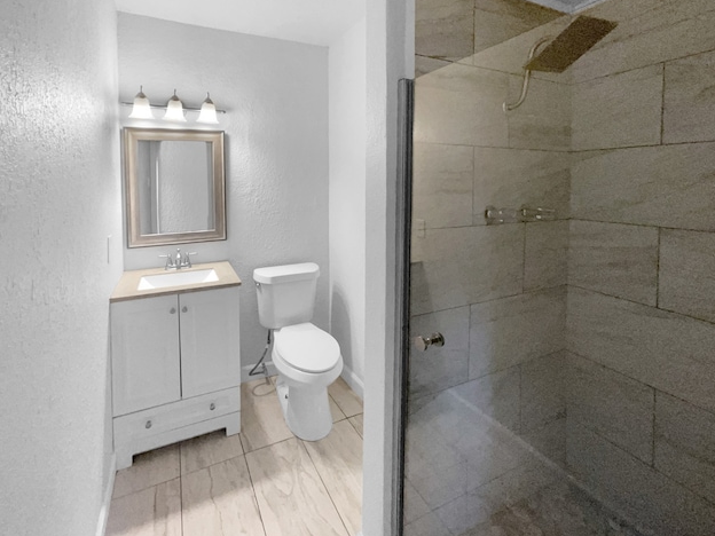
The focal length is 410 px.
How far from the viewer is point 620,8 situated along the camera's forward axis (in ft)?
4.23

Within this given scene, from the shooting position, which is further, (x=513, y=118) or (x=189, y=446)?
(x=189, y=446)

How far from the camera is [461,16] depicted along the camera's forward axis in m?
1.35

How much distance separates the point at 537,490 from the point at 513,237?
940mm

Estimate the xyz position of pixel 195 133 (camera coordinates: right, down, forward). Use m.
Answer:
(-1.00, -0.83, 2.52)

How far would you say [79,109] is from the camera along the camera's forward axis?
4.18ft

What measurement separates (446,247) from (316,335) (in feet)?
4.19

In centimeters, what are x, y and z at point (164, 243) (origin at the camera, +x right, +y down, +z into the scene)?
(-119, -15, 254)

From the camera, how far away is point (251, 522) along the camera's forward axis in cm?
168

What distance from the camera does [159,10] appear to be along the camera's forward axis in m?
2.26

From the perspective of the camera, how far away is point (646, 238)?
52.8 inches

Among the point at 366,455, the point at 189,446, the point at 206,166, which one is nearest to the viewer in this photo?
the point at 366,455

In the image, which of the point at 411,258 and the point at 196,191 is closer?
the point at 411,258

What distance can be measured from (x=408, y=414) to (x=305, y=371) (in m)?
0.82

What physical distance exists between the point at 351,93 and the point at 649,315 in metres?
1.98

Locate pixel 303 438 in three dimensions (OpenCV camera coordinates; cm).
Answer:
(-29, 92, 222)

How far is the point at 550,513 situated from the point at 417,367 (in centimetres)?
73

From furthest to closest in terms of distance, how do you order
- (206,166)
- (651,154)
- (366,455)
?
(206,166)
(366,455)
(651,154)

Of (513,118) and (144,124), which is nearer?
(513,118)

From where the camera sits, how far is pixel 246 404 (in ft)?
8.47

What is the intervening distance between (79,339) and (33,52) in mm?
787

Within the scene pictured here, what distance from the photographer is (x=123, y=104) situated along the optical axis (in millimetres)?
2337

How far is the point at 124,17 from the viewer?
7.45 ft
